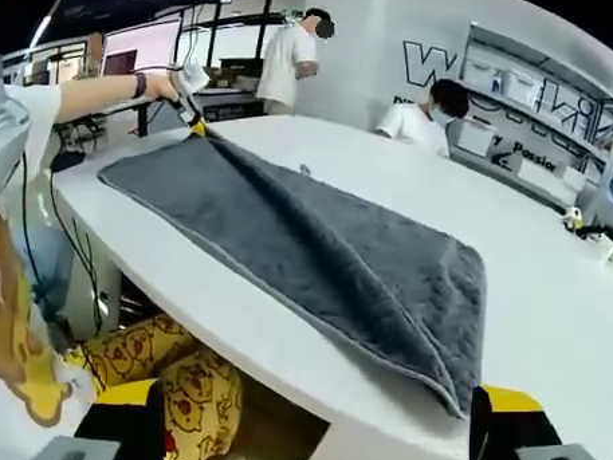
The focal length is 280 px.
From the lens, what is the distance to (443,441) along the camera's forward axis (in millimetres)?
144

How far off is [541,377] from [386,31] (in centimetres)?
351.2

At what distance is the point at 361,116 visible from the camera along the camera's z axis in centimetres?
312.6

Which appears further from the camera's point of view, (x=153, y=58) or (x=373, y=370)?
(x=153, y=58)

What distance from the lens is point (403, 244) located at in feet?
1.200

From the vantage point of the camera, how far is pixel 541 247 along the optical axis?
19.12 inches

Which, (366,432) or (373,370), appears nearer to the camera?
(366,432)

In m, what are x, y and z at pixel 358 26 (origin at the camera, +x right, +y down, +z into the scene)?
(0.569, -2.412, 2.628)

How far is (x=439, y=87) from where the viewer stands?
133.6cm

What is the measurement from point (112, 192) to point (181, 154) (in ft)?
0.657

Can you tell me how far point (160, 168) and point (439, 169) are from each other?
0.837 meters

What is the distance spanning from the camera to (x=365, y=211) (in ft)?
1.458

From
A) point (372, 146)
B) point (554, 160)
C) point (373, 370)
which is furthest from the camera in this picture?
point (554, 160)

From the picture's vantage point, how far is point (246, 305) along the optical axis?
0.246 meters

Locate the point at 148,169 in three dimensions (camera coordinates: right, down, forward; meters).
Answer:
(-0.306, -0.121, 0.476)

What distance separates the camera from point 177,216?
13.83 inches

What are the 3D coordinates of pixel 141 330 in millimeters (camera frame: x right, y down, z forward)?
(-326, 190, 457)

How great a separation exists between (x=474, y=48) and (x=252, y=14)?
10.745 feet

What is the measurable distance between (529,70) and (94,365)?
384.0cm

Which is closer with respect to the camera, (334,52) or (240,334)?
(240,334)

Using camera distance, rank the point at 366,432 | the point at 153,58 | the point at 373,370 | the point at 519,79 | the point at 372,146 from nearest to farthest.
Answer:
the point at 366,432 < the point at 373,370 < the point at 153,58 < the point at 372,146 < the point at 519,79

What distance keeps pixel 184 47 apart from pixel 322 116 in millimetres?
3195

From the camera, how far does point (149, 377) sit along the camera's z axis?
16.28 inches
